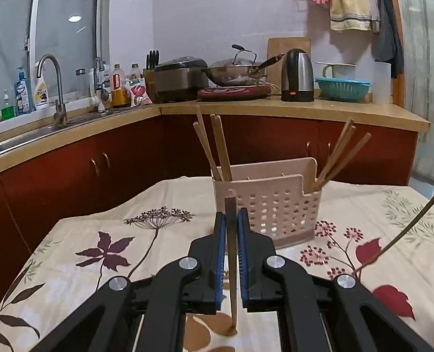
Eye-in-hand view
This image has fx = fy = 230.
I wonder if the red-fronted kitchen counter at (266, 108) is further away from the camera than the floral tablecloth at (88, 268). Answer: yes
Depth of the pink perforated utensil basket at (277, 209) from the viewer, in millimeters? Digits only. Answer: 359
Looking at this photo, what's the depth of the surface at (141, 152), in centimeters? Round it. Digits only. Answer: 100
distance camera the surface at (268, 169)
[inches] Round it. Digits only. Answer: 16
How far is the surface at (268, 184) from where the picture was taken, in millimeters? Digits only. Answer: 337
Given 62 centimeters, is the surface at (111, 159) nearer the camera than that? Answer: no
